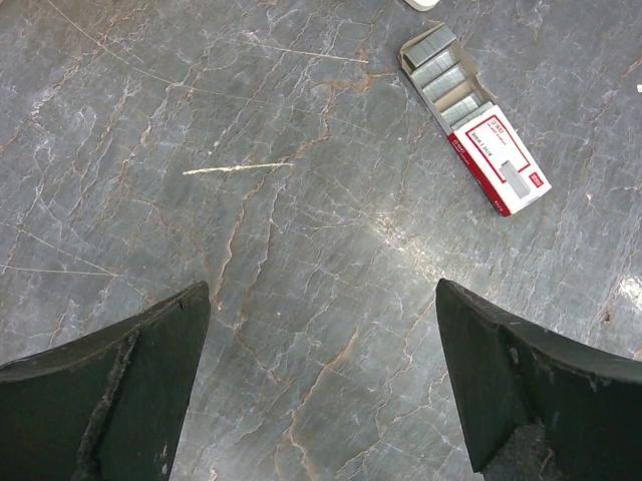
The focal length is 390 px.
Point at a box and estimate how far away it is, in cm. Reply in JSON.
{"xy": [439, 69], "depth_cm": 27.4}
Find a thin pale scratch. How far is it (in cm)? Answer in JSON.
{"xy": [259, 165], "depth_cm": 25.5}
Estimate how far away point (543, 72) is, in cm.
28.9
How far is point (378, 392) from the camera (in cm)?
25.7
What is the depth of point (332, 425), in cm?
25.1
